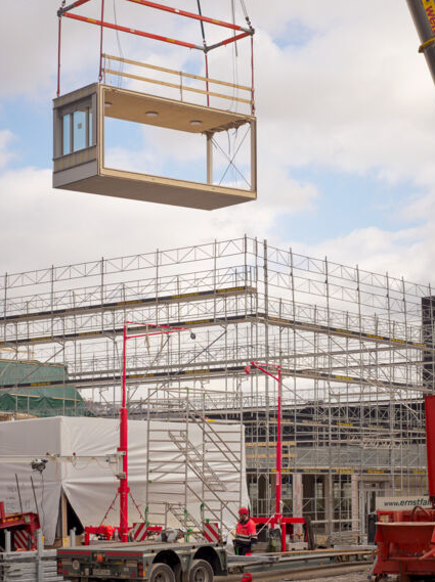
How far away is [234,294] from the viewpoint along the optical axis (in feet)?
96.0

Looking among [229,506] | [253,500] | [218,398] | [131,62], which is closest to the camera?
[131,62]

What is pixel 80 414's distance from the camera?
39.9 meters

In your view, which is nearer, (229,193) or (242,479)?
(229,193)

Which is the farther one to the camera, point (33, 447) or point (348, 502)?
point (348, 502)

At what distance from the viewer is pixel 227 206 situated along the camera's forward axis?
52.5 ft

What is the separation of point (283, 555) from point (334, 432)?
19.1 meters

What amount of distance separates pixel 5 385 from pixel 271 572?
19.7m

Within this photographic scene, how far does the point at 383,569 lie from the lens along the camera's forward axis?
15567 mm

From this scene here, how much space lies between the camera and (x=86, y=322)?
36143 mm

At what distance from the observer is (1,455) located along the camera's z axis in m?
21.4

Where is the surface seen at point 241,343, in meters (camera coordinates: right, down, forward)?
(0.83, 1.83, 35.22)

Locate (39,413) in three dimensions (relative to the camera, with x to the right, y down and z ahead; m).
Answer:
(-6.83, 4.71, 38.76)

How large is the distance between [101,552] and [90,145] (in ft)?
21.2

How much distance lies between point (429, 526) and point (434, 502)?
1.95 metres

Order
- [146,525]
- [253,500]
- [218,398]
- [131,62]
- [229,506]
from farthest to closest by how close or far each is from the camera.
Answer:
[218,398] → [253,500] → [229,506] → [146,525] → [131,62]

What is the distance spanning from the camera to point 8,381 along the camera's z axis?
4353cm

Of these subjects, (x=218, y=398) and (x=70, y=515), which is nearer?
(x=70, y=515)

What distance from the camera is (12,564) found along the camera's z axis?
17993mm

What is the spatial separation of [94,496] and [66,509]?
70 centimetres

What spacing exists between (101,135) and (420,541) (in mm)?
7652

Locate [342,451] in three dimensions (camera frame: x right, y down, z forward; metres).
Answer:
(4.61, 5.92, 37.09)

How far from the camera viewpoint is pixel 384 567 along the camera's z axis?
15.5 m
